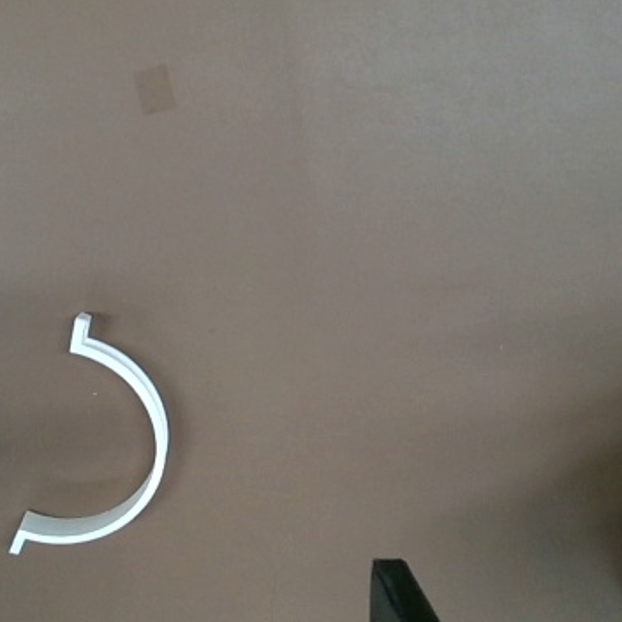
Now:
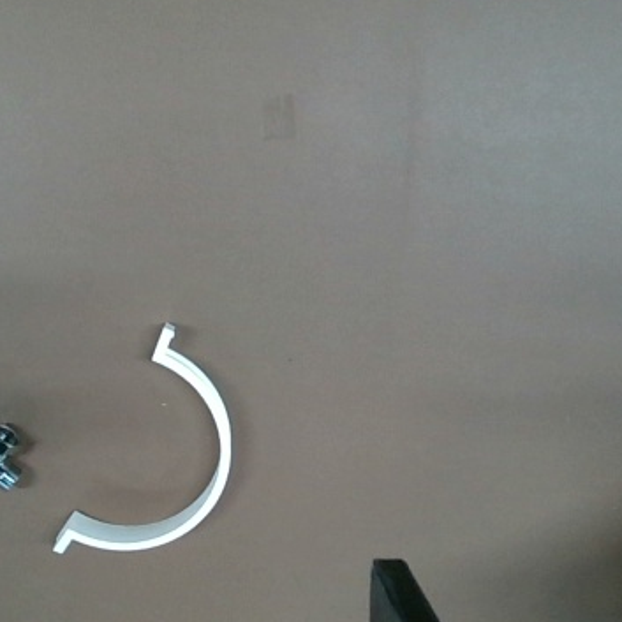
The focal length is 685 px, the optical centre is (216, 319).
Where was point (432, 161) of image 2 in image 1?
[318, 108]
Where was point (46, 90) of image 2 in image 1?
out of view
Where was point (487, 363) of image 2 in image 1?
[409, 304]
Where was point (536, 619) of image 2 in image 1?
[503, 551]
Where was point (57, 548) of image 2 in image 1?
[13, 550]
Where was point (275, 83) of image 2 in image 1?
[146, 55]
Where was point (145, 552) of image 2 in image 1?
[101, 540]
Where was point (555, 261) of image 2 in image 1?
[461, 190]
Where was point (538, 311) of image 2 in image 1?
[452, 243]
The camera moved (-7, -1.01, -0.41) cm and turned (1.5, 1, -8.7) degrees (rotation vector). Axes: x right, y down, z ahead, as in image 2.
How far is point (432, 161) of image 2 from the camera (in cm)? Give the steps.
Same point in image 1: (318, 108)
Lens distortion: small
With the camera's turn undone = (318, 108) rotated by (-1.5, -1, 8.7) degrees = (334, 145)
Shift in x = 334 − 432 = -98 px
Pixels from centre = 334 − 216 = 118 px
Depth = (focal length × move right − pixels from centre × move ahead) ÷ shift = (685 × (-7) − 118 × (-0.41)) ÷ (-98) = (-4795 − (-48.38)) ÷ (-98) = -4746.62 ÷ (-98) = 48.4 cm
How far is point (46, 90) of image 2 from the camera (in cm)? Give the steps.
Same point in image 1: out of view, so can't triangulate
Depth by eye ≈ 47.3 cm
